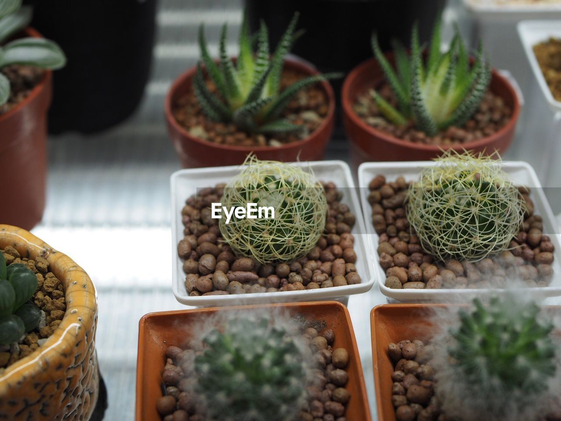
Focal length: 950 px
> The white rectangular tray at (224,176) — how wide is it in reality? Reply in plain English.
The white rectangular tray at (224,176): about 83 millimetres.
> is the small green cactus cluster at (250,82) thinner than 100 millimetres across
Reply YES or NO.
YES.
> For this image, determine the depth of the green spiky leaf at (420,101). Reply in plain English.
It's about 432 millimetres away.
> How long is the round terracotta pot at (406,149), as best you can tell? Reply in plain English.
close to 80 millimetres
> Next: overall length of the terracotta pot rim at (420,146). Reply in plain English.
Roughly 81 millimetres.
